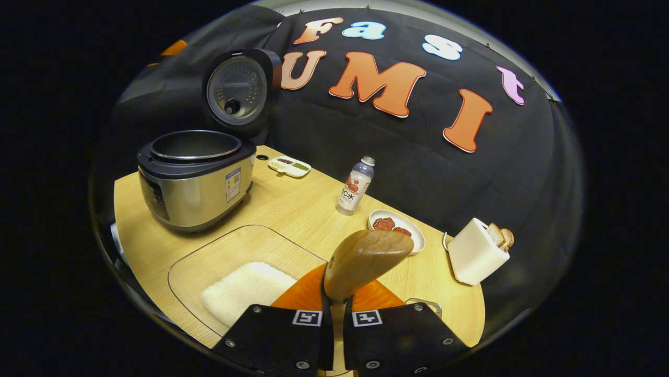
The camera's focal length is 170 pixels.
- How far is the surface at x=223, y=268 to the surface at x=297, y=287 (inches)?
= 8.2
- Estimate how far from the lens the surface at x=312, y=166 is. [inches]
= 32.8
- How far does the surface at x=463, y=172 sit from the surface at x=394, y=282 (inches)?
= 22.8
- What depth does the camera see the surface at x=223, y=268 at (inches)?
= 8.1
- Could you check if the surface at x=223, y=127 is closer to the camera than 30 inches? True or false?
= true
